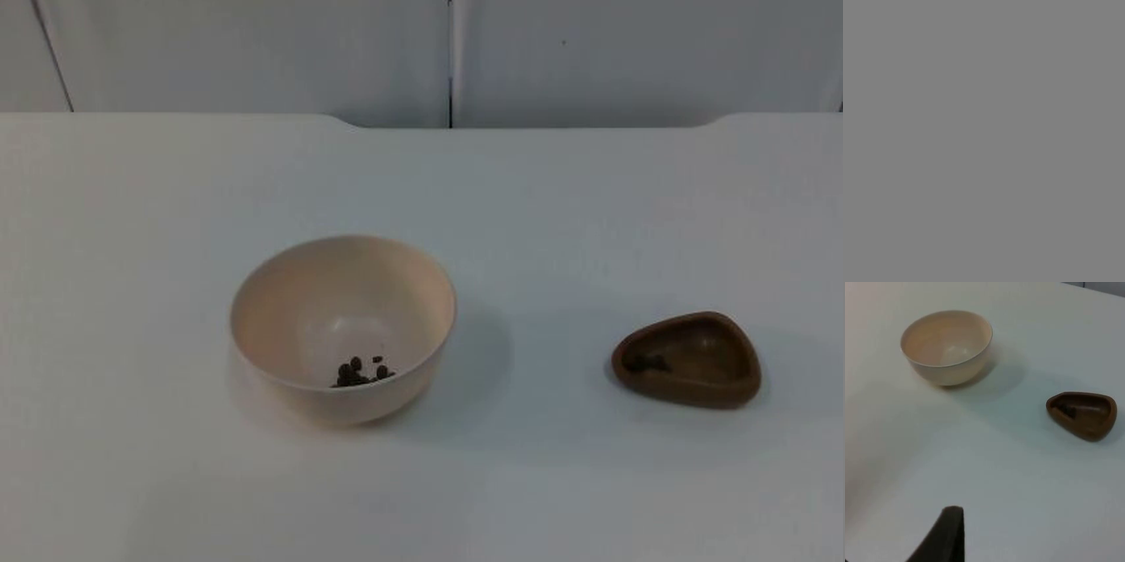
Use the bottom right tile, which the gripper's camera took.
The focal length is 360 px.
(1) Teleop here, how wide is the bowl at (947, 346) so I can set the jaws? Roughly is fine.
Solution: My estimate is 5 in.
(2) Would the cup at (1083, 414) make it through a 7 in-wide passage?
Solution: Yes.
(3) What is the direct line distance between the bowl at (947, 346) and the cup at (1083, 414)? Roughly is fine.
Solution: It comes to 11 in.
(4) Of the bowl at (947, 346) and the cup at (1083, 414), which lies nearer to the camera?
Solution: The cup is in front.
